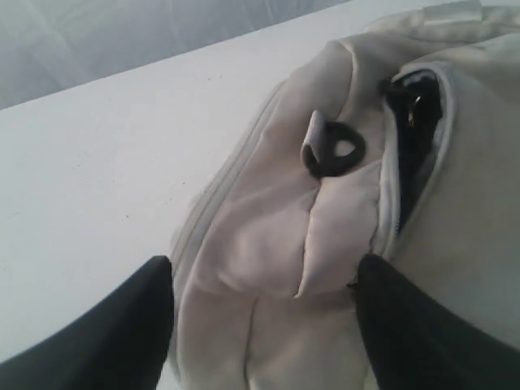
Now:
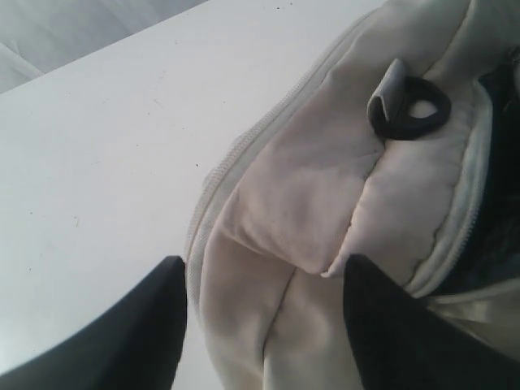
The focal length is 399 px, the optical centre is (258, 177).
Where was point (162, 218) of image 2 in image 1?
[92, 266]
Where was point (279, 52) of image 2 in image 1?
[212, 113]
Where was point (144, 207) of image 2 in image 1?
[72, 256]
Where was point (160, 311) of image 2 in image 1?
on the gripper
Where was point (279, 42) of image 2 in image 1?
[213, 105]
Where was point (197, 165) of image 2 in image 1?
[130, 214]
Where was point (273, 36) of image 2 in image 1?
[207, 99]
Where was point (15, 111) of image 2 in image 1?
out of view
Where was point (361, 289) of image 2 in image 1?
on the gripper
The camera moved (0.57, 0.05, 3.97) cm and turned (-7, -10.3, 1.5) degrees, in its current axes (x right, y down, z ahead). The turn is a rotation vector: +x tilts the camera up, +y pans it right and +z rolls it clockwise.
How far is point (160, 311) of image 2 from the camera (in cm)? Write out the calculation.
In image 1: it moves with the camera, so can't triangulate
Estimated depth ≈ 9.3 cm
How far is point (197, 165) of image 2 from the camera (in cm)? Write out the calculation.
In image 1: (130, 214)
Lens distortion: small
Corrected for the turn = (130, 214) rotated by (7, 10.3, -1.5) degrees = (206, 167)
Shift in x = 206 − 197 = 9 px, too small to triangulate
Estimated depth ≈ 42.5 cm
